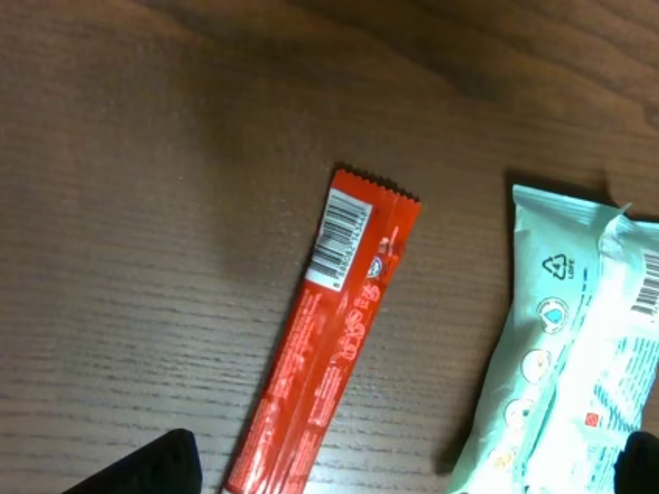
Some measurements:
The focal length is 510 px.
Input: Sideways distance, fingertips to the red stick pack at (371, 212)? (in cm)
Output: 1.1 cm to the left.
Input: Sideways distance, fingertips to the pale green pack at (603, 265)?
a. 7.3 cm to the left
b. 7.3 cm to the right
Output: b
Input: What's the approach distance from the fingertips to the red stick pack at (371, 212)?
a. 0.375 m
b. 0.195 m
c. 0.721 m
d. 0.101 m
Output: d
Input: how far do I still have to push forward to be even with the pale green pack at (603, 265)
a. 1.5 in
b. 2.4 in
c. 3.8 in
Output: c
